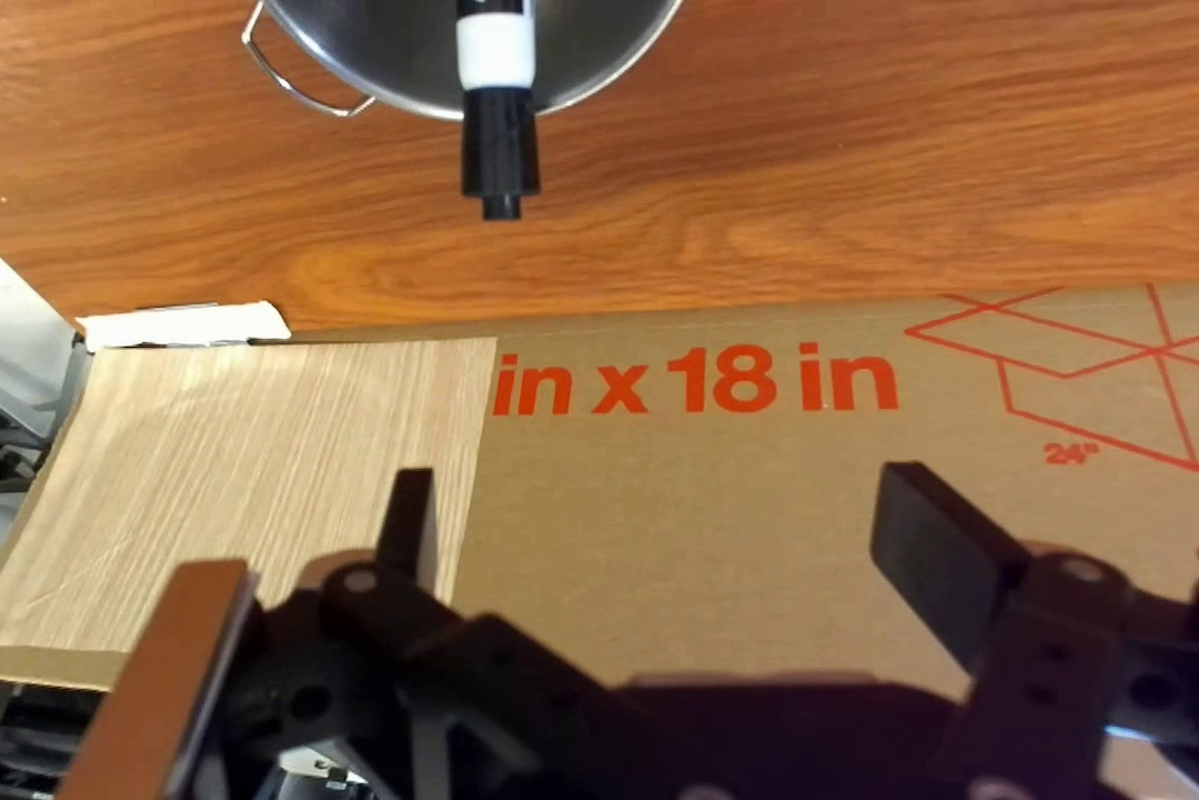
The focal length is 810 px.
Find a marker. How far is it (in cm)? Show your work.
Position in the image: (485, 153)
Edge pixels: (464, 110), (534, 108)
Size in pixels = √((534 - 464)² + (110 - 108)²) = 70 px
True size ≈ 1.4 cm
Distance = focal length × true size / size in pixels = 810 × 1.4 / 70 = 16.2 cm
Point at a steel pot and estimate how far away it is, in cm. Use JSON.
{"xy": [381, 42], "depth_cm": 19.6}
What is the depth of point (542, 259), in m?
0.33
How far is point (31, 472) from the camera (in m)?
2.09
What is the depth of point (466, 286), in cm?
34.7
